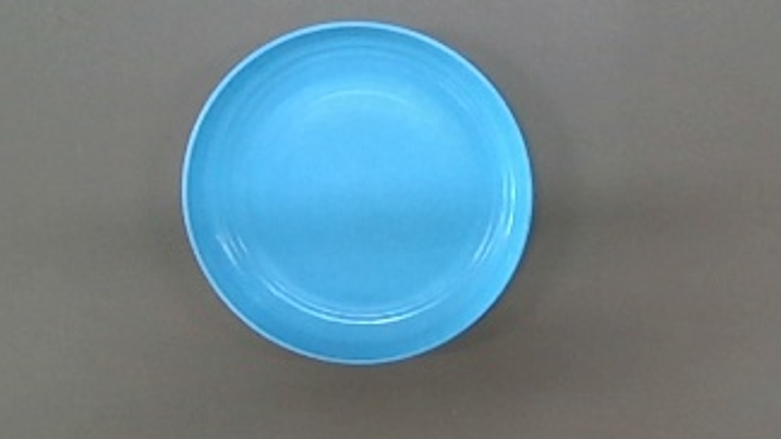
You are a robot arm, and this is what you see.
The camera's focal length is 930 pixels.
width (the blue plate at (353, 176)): 0.20 metres
